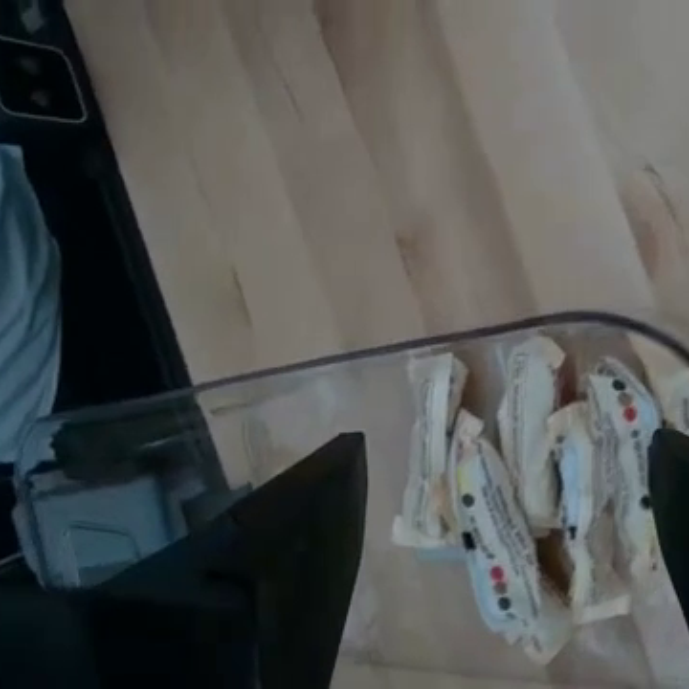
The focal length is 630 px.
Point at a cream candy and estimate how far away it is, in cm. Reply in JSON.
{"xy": [534, 362], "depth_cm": 22.7}
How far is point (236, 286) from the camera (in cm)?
31.3
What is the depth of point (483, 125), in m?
0.241
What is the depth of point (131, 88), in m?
0.327
